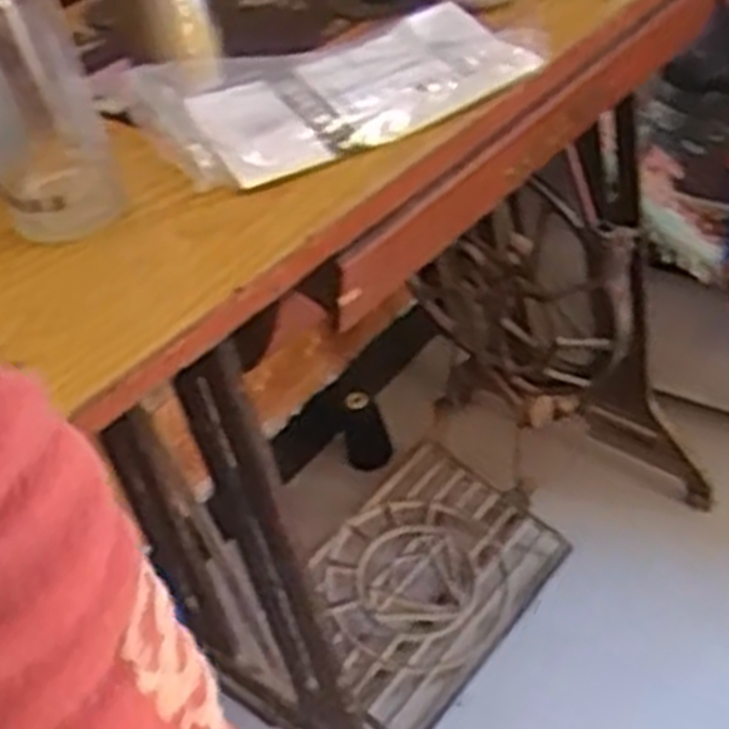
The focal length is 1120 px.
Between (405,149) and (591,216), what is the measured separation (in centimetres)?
47.2

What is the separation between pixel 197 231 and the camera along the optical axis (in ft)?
2.238

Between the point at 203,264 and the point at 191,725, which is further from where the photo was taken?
the point at 203,264

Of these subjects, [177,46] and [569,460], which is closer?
[177,46]

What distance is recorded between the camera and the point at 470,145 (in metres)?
0.704

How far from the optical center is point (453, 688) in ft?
4.239

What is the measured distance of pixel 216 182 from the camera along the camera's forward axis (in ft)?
2.297

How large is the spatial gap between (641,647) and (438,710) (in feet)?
0.818

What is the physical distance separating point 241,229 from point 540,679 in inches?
31.88

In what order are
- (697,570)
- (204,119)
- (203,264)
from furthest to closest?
(697,570)
(204,119)
(203,264)

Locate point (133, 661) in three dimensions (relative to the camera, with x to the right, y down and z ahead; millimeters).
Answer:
(-70, 91, 363)

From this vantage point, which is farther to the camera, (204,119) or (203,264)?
(204,119)

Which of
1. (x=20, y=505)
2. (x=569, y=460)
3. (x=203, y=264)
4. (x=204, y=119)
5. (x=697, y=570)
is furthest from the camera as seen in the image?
(x=569, y=460)

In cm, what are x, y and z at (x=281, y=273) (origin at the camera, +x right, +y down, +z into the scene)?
(-4.5, -5.2, 63.6)

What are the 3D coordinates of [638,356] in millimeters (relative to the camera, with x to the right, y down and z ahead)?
(334, -10, 1342)

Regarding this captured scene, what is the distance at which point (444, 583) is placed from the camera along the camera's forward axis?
1340 millimetres

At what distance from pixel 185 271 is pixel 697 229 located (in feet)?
2.590

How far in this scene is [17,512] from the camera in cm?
34.3

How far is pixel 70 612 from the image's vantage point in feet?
1.143

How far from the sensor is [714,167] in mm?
1309

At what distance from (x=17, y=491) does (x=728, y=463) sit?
4.216 ft

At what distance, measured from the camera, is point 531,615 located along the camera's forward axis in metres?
1.348

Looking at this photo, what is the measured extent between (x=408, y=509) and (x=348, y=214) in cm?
78.2
